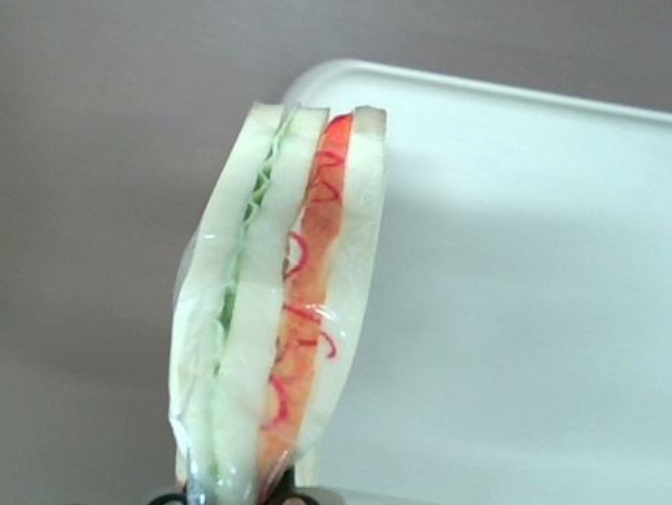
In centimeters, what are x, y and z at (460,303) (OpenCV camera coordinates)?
(6.9, 2.9, 31.4)

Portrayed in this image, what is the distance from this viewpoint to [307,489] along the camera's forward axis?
0.420 feet

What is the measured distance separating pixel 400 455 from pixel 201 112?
0.762ft

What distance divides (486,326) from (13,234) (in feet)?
0.90

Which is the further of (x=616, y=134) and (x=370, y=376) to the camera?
(x=370, y=376)

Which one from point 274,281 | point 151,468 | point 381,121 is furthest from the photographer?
point 151,468

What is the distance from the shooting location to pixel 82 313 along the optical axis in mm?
316

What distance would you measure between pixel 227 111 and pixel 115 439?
8.52 inches

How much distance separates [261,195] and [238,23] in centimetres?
15.5

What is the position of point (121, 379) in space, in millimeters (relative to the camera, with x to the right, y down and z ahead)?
(-132, 78, 328)

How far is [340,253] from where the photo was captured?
14.9cm

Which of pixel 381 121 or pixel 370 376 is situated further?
pixel 370 376

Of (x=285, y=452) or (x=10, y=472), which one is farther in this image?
(x=10, y=472)

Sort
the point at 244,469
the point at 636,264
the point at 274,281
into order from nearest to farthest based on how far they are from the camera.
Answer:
the point at 244,469 → the point at 274,281 → the point at 636,264

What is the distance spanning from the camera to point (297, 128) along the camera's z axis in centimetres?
18.1

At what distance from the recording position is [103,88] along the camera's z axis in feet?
0.93

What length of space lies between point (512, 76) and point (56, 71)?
23.0 centimetres

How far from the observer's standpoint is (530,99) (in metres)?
0.29

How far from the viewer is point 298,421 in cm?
12.7

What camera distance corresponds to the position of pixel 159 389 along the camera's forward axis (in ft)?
1.08

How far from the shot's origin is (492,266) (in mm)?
309

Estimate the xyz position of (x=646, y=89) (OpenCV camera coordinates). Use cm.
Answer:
(15.1, -7.9, 28.7)

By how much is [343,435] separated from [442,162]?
0.17 meters
